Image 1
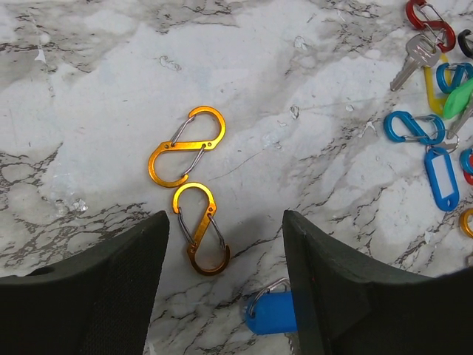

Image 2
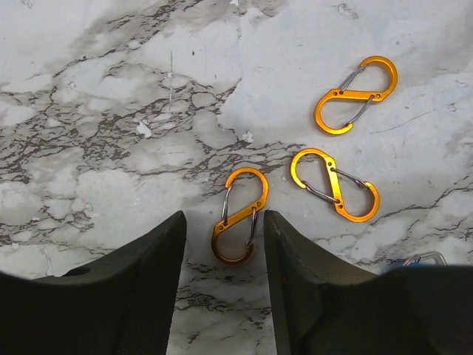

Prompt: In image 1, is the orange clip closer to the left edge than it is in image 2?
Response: Yes.

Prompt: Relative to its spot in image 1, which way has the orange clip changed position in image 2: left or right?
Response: Right.

